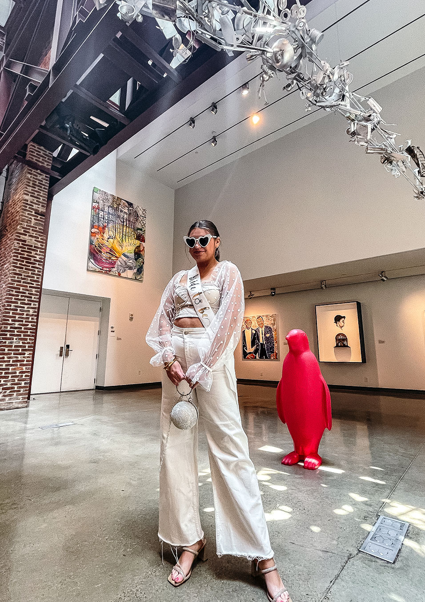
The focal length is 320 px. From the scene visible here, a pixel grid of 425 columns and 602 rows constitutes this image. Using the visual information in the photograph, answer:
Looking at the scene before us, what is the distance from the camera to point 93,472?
8.00 ft

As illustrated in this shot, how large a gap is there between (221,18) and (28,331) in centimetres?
523

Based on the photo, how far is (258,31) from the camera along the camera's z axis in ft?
4.31

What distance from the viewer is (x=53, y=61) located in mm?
3912

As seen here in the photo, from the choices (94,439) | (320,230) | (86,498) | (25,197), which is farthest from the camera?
(320,230)

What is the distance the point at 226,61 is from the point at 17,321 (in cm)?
465

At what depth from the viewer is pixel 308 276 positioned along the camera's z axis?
25.4ft

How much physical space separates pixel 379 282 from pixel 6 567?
28.6 ft

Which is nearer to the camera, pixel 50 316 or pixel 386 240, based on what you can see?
pixel 386 240

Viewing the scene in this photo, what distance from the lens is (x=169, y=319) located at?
1531 millimetres

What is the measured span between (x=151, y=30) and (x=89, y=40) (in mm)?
667

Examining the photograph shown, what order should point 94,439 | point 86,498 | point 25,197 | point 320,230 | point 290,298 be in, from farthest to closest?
point 290,298 > point 320,230 > point 25,197 > point 94,439 > point 86,498

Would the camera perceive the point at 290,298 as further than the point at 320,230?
Yes

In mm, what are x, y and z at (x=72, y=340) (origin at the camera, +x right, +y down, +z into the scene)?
(-3359, 948, 7567)

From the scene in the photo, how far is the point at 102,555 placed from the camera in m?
1.42

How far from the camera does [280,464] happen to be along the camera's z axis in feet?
8.91

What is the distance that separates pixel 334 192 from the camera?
681 centimetres

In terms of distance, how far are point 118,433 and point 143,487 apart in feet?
5.27

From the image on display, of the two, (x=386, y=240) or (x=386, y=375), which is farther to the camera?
(x=386, y=375)

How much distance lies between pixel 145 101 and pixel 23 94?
2696 mm

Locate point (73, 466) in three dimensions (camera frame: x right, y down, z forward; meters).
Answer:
(-1.14, 1.35, 2.56)

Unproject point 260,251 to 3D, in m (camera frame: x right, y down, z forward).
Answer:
(1.19, -1.23, 7.86)

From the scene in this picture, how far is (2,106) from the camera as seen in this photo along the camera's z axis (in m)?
5.73
